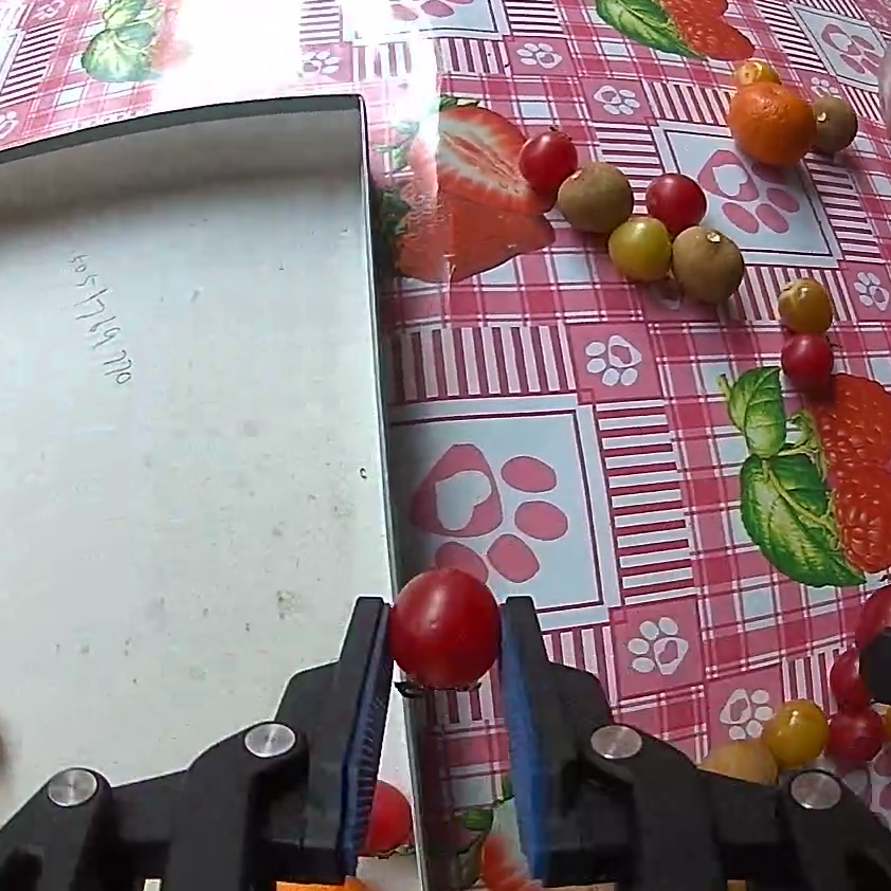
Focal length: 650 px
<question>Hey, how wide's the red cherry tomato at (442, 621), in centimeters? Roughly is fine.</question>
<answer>2 centimeters wide.</answer>
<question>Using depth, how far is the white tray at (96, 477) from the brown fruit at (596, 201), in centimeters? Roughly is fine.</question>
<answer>That's roughly 19 centimeters.</answer>
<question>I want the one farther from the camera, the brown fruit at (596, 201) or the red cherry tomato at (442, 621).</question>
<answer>The brown fruit is further.</answer>
